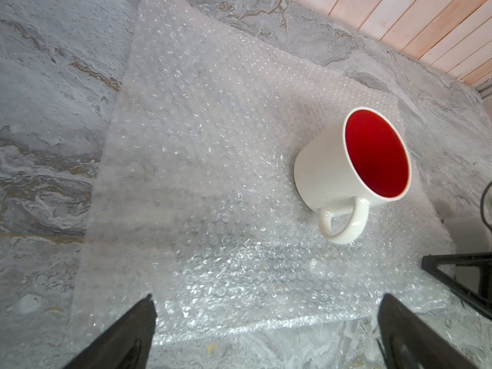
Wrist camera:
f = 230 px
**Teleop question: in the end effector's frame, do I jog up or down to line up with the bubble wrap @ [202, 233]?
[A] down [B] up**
[A] down

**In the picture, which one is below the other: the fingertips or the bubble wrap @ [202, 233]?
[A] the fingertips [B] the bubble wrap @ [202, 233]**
[A] the fingertips

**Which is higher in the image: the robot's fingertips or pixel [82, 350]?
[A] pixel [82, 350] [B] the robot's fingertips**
[B] the robot's fingertips

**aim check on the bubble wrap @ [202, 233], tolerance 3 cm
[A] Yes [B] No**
[B] No

